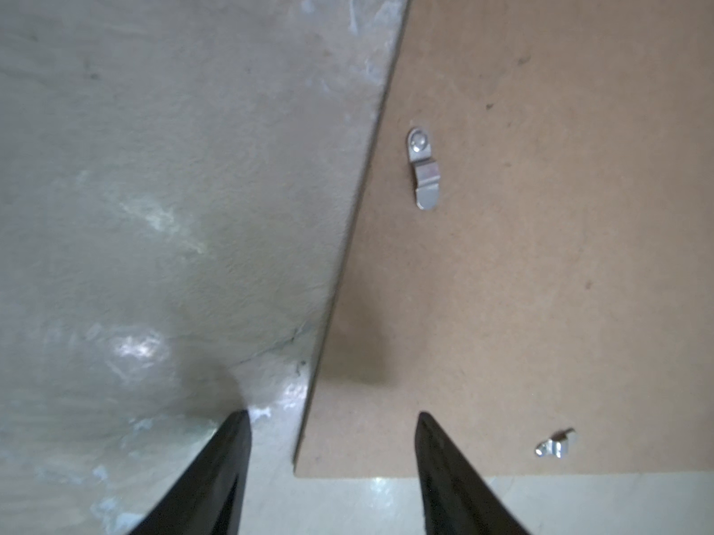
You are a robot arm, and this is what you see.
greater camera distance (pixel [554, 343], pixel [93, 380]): pixel [554, 343]
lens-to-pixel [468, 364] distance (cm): 12.5
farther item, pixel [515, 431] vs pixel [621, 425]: pixel [621, 425]
